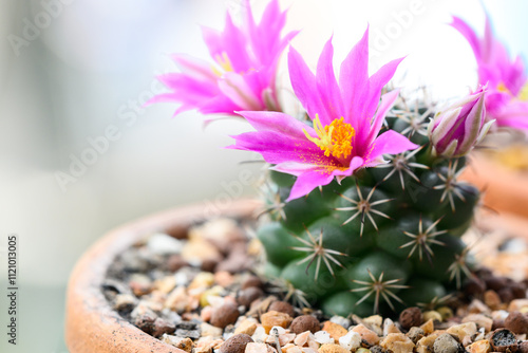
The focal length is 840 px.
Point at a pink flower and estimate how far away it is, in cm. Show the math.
Pixel: (331, 121)
Edges: (267, 161), (400, 59)
Apparent size = sqrt((400 - 267)**2 + (161 - 59)**2) = 168 px
Real size ~ 3.5 cm
Depth = focal length * real size / apparent size = 840 * 3.5 / 168 = 17.5 cm
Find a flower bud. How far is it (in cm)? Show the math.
Pixel: (459, 126)
Edges: (435, 154), (486, 88)
Apparent size = sqrt((486 - 435)**2 + (154 - 88)**2) = 83 px
Real size ~ 1.8 cm
Depth = focal length * real size / apparent size = 840 * 1.8 / 83 = 18.2 cm
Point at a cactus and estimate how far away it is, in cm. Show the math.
Pixel: (376, 231)
Edges: (272, 263), (477, 198)
Apparent size = sqrt((477 - 272)**2 + (263 - 198)**2) = 215 px
Real size ~ 4.8 cm
Depth = focal length * real size / apparent size = 840 * 4.8 / 215 = 18.8 cm
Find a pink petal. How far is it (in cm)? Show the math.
Pixel: (305, 87)
Edges: (289, 49), (323, 124)
Apparent size = sqrt((323 - 289)**2 + (124 - 49)**2) = 82 px
Real size ~ 1.7 cm
Depth = focal length * real size / apparent size = 840 * 1.7 / 82 = 17.4 cm
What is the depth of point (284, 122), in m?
0.174
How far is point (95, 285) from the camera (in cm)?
20.7
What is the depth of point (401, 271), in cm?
18.8
